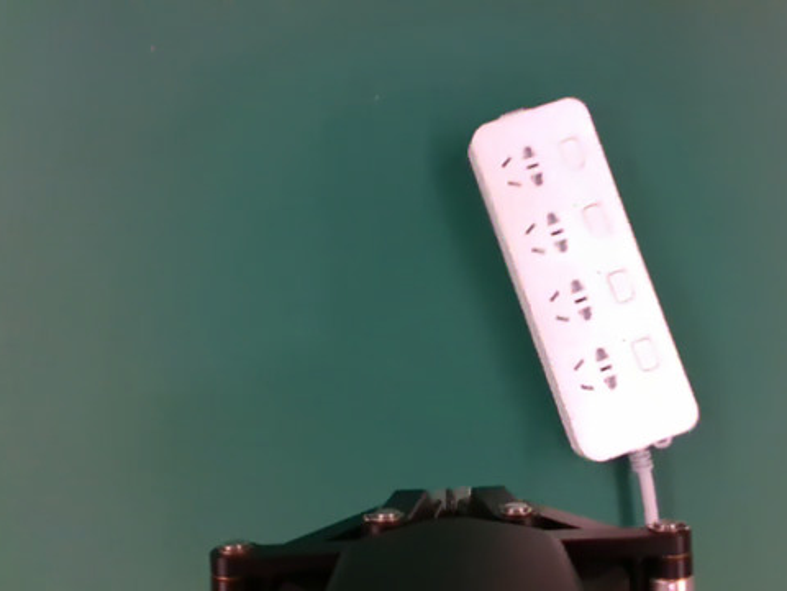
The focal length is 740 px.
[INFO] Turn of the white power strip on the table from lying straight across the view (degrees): 71 deg
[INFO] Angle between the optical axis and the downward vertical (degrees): 6 deg
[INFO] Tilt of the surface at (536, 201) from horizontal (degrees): 1 deg
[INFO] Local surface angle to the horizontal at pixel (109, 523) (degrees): 0 deg
